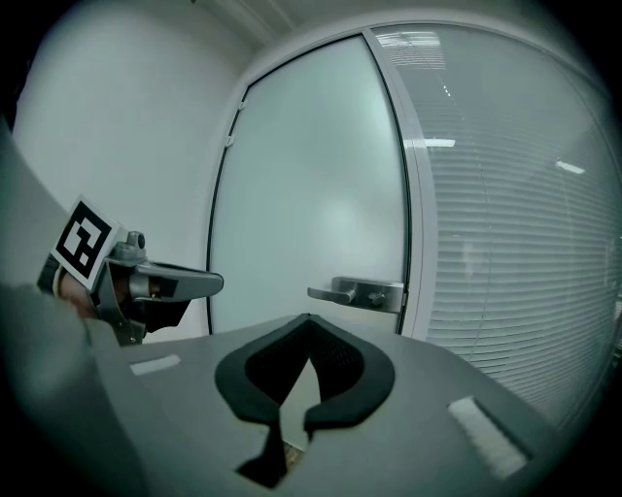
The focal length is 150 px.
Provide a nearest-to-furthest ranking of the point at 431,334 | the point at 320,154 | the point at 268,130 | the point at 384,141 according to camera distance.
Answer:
the point at 431,334 → the point at 384,141 → the point at 320,154 → the point at 268,130

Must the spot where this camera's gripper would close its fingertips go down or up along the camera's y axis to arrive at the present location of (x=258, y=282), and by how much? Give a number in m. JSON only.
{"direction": "down", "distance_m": 0.084}

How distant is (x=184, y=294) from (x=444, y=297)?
42.4cm

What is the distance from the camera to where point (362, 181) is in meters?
0.352

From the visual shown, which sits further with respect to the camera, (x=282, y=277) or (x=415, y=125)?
(x=282, y=277)

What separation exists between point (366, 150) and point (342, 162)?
75 millimetres

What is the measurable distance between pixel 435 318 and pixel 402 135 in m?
0.431

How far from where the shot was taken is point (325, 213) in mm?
402

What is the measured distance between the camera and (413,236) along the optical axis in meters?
0.267

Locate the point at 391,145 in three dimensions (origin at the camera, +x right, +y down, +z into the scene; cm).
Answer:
(20.8, -26.5, 31.2)

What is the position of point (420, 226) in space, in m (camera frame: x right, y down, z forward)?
(0.224, -0.040, 0.261)

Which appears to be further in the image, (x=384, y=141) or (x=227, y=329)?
(x=227, y=329)

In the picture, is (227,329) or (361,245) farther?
(227,329)

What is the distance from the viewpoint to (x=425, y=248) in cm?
25.5

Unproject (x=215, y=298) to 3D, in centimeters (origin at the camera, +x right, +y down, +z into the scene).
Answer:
(-50.5, 27.5, 66.5)

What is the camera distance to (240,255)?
1.883 ft

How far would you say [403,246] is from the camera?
30.0 cm

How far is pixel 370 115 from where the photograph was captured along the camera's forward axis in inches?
13.29

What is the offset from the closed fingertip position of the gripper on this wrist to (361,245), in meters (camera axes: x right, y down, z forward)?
(0.128, -0.056, 0.243)

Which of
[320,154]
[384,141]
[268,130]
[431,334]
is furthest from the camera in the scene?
[268,130]

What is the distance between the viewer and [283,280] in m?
0.461

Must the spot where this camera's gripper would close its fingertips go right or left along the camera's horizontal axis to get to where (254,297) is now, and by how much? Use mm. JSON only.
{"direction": "left", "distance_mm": 213}

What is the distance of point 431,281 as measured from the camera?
0.245 m

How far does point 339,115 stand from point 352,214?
0.360 metres

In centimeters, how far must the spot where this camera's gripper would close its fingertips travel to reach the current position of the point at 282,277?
37.1

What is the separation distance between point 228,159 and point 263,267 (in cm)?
66.2

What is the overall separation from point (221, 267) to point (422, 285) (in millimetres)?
771
